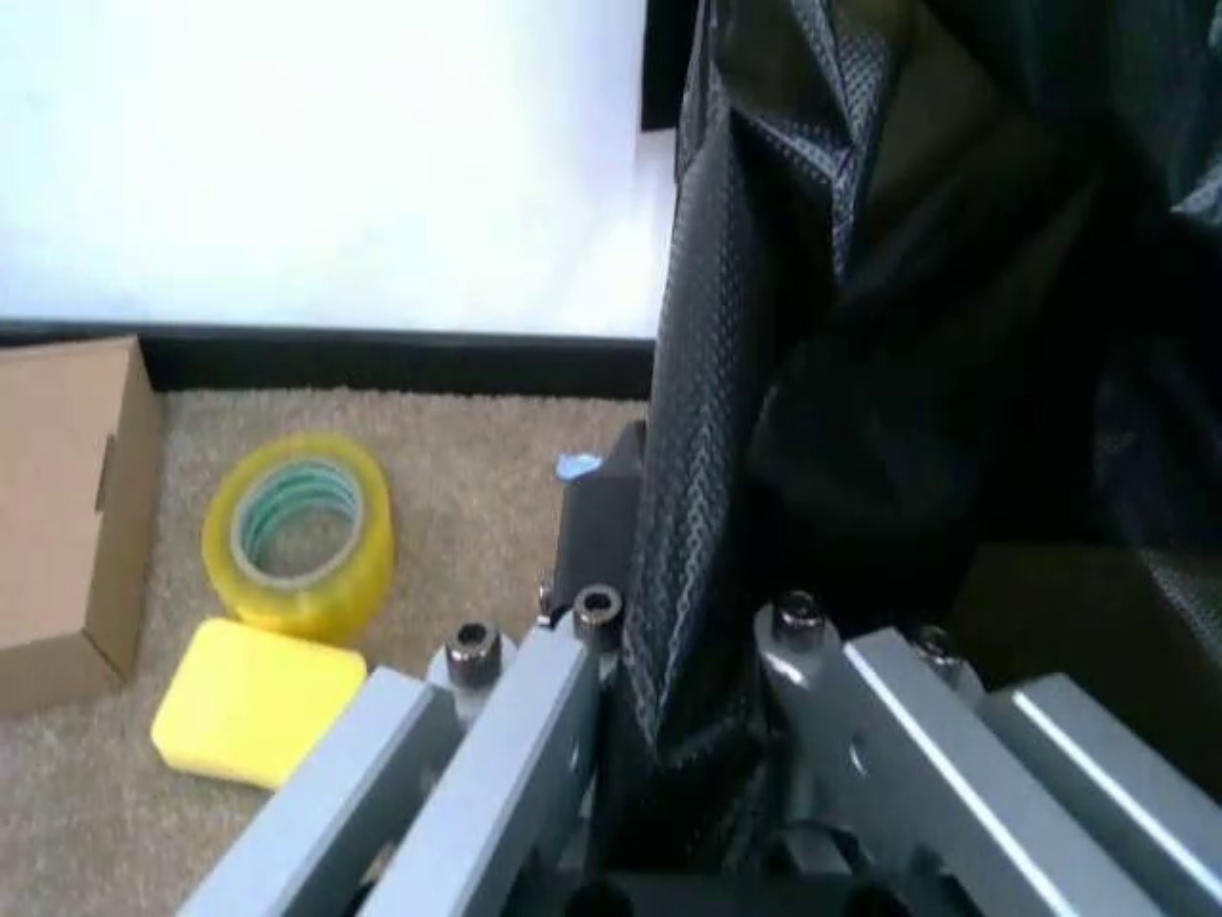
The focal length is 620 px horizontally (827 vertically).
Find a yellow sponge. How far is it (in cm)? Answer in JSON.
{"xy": [252, 698], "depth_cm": 37.7}
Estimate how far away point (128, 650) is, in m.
0.40
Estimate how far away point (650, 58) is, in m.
0.40
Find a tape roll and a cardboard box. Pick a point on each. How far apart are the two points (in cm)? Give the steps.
Tape roll: pixel (302, 472), depth: about 47.5 cm
Cardboard box: pixel (79, 402), depth: about 43.2 cm
Gap across the image: about 14.4 cm
Depth gap = 47.5 - 43.2 = 4.3 cm
Distance = sqrt(gap across the image^2 + depth gap^2) = sqrt(14.4^2 + 4.3^2) = 15.0 cm
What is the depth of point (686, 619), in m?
0.08
